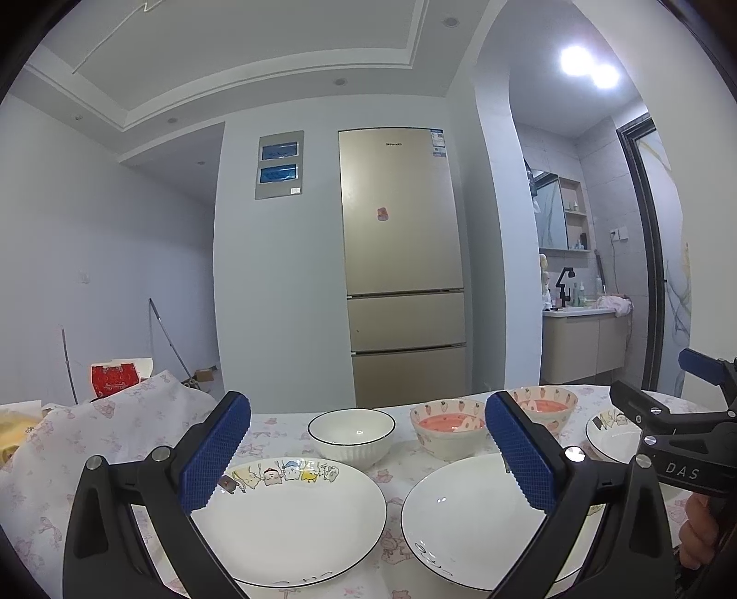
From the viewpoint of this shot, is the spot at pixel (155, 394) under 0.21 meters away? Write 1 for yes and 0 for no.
0
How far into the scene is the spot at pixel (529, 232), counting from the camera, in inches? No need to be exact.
Approximately 51 inches.
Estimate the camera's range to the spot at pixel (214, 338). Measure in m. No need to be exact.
Approximately 3.60 meters.
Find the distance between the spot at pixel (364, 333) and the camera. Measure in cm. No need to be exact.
Approximately 122 centimeters.
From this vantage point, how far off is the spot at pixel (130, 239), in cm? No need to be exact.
Approximately 197 centimeters.
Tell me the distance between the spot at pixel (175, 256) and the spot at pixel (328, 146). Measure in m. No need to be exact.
Approximately 2.34 meters.
